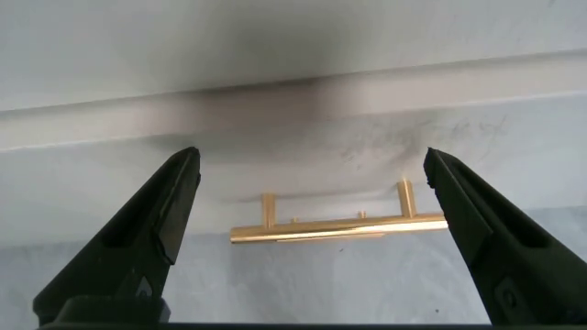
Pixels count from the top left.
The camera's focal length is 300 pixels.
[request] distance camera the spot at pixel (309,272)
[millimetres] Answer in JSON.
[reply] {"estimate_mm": 498}
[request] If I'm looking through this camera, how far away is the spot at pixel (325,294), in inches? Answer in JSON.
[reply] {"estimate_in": 19.5}
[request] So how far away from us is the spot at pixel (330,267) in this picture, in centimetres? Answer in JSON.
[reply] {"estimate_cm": 51.3}
